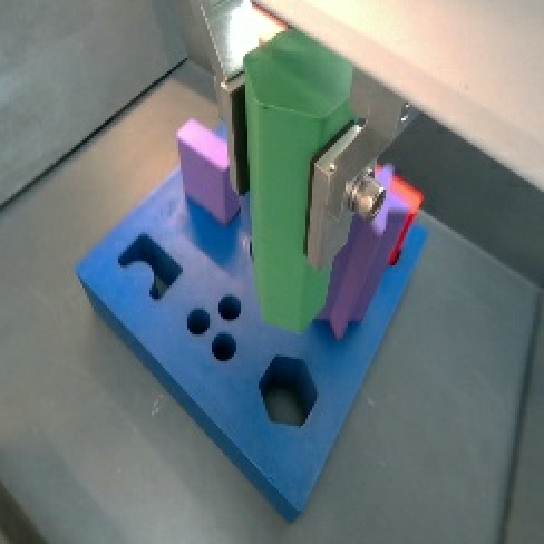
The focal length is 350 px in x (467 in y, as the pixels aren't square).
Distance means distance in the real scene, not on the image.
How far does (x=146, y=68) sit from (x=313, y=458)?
432 mm

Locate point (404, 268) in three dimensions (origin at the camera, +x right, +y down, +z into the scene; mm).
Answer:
(120, -2, 314)

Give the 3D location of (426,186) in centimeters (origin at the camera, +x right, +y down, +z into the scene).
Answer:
(17.9, -7.4, 40.1)

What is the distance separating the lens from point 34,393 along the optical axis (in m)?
0.290

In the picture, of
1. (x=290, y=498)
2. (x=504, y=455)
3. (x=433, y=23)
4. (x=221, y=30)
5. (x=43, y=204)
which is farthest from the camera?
(x=43, y=204)

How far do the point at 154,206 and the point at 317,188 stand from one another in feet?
0.800

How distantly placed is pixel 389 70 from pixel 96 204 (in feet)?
1.254

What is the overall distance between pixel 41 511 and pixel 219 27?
0.281 m

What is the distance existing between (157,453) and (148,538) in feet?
0.148

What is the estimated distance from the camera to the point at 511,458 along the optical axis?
297mm

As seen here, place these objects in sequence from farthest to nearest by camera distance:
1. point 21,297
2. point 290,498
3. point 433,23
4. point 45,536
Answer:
point 21,297, point 45,536, point 290,498, point 433,23

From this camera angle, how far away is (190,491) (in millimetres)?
267

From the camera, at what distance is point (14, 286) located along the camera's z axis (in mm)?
331

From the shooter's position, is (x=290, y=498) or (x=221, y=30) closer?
(x=221, y=30)

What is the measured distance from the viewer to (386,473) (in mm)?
283

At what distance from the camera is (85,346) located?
1.020ft

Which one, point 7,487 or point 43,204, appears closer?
point 7,487

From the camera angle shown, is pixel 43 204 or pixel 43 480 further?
pixel 43 204

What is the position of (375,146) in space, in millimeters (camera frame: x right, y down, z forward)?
(32, -29, 106)

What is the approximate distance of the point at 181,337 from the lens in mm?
268

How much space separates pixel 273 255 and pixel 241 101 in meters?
0.048

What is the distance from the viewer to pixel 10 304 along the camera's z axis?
0.323 m

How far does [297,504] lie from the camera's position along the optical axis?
22.4 centimetres
